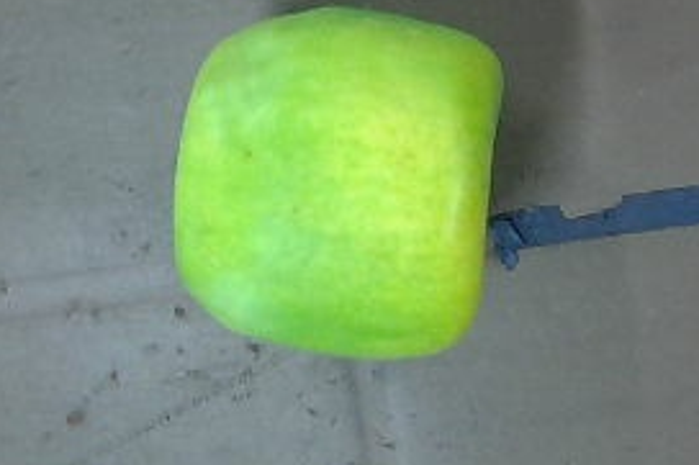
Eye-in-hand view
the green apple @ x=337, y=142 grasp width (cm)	6.4
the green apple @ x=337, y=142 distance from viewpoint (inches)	9.2
